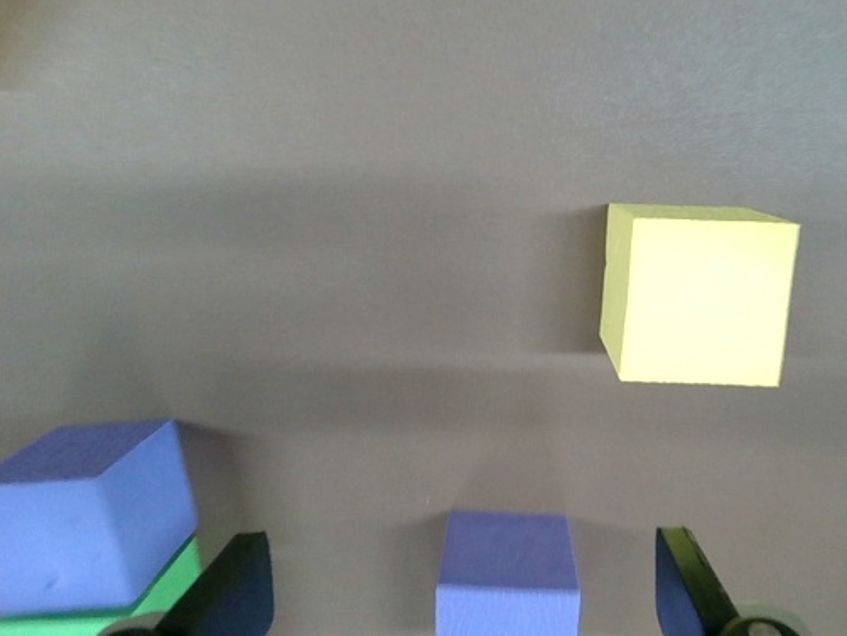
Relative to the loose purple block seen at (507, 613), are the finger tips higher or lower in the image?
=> higher
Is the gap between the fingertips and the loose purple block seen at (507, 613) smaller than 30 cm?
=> yes
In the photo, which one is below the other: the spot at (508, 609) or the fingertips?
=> the spot at (508, 609)
